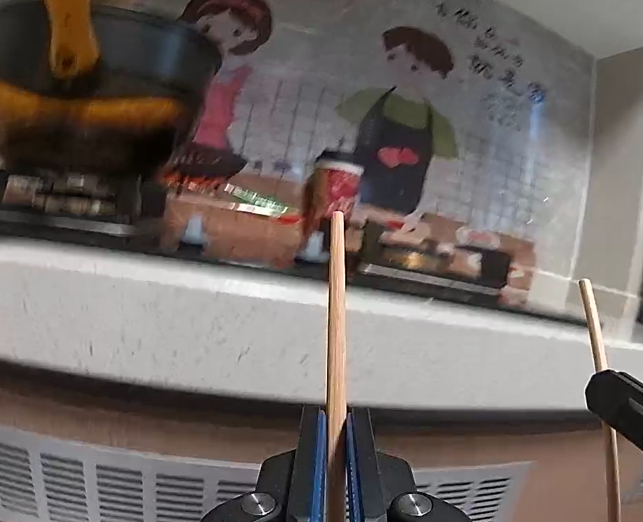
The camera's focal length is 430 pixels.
How far is point <280, 510> from me, looking through this camera? Use a full sentence.
The distance between the lens and point <280, 510> is 0.072 m.
How far is point <103, 269> from me, looking through this camera? Use a full sentence.
The distance between the lens and point <103, 269> is 0.180 m.
How far is point <522, 210> from me, looking through this camera? Use a full sentence.
The distance between the lens and point <522, 210> is 0.912 m.
How far is point <26, 192> from me, looking through this camera? Use a full sentence.
The distance between the lens and point <26, 192> is 0.397 m.
How far is point <159, 111> from me, looking through this camera? Use a full sentence.
The distance between the lens and point <159, 111> is 0.392 m.
